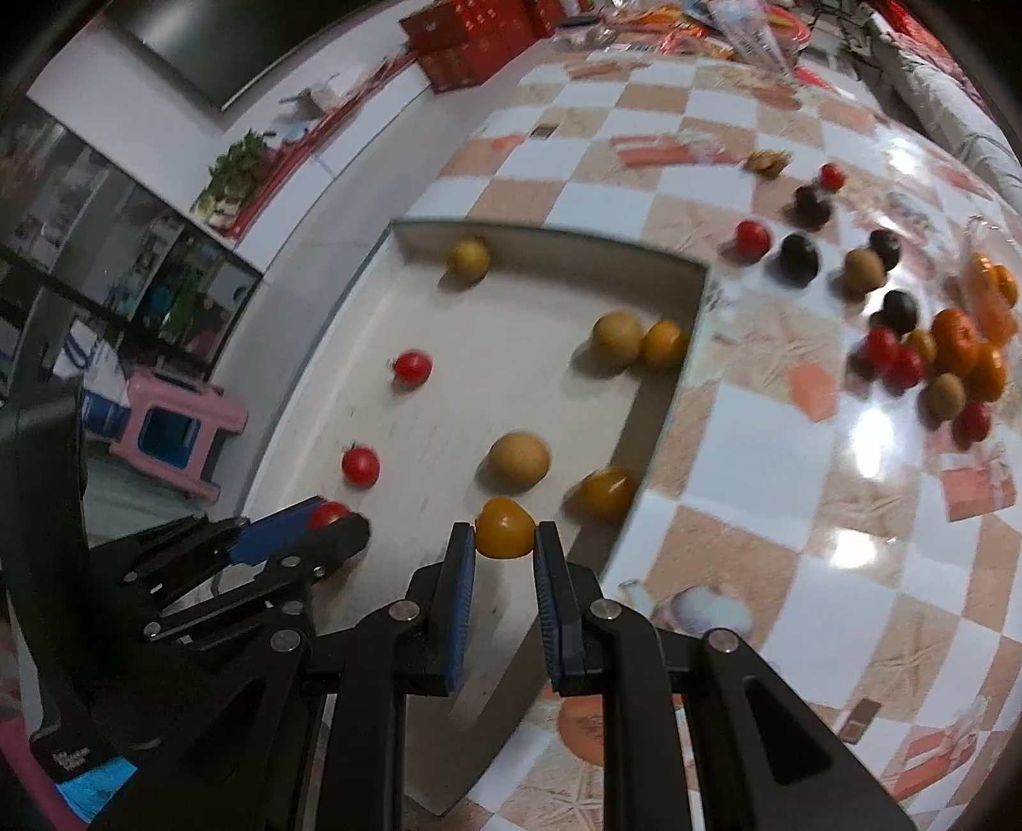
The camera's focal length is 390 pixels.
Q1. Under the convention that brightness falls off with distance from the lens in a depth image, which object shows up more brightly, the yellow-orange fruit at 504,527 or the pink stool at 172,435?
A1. the yellow-orange fruit

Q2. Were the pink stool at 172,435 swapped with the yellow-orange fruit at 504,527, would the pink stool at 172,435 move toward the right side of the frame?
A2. yes

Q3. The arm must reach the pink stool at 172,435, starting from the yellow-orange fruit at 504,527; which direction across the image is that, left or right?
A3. left

